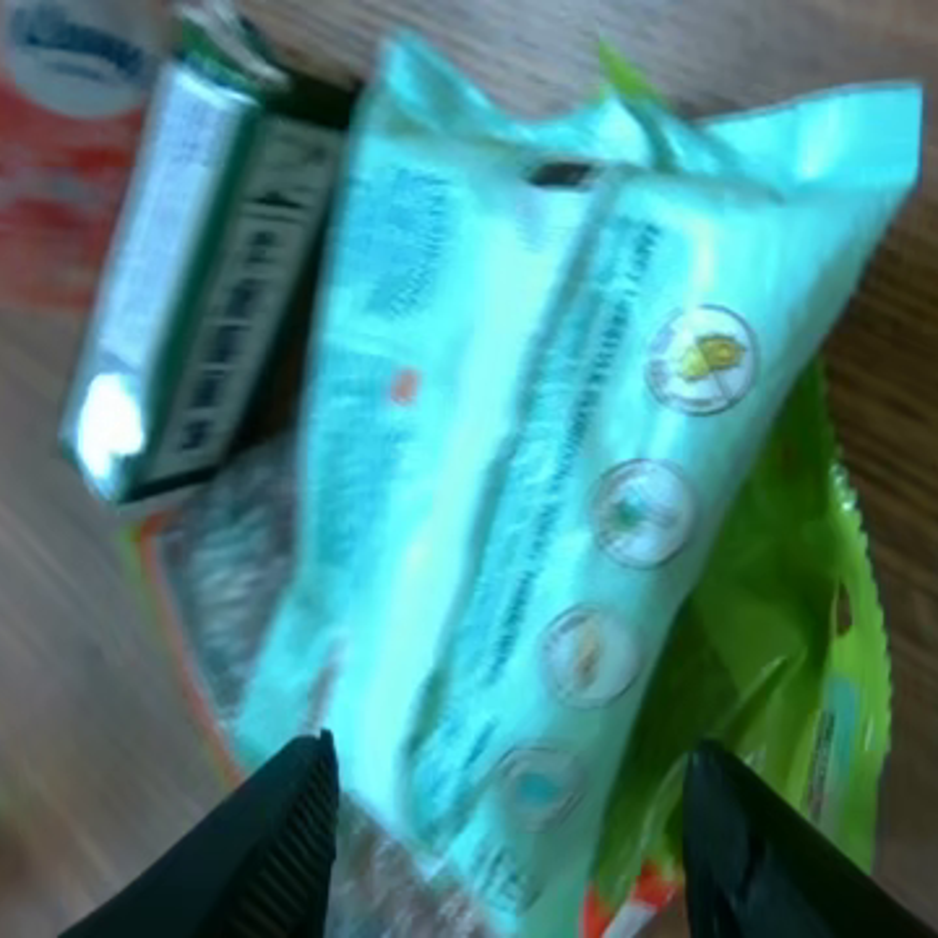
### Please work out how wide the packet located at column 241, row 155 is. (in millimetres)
about 38 mm

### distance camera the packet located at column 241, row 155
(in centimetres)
about 14.9 cm

